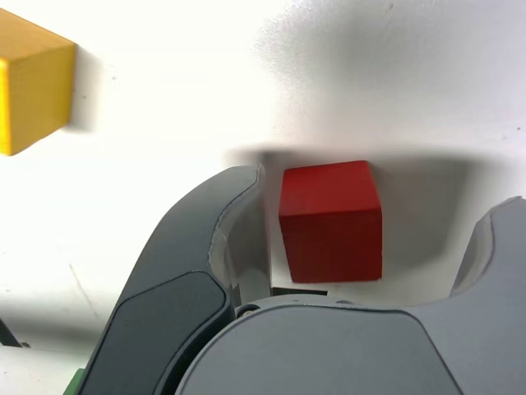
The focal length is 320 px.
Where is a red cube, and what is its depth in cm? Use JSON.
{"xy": [329, 206], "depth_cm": 12.9}
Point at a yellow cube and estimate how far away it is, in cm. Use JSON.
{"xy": [37, 58], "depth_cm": 12.1}
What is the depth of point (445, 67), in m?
0.127
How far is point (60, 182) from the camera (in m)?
0.183
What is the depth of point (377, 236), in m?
0.128
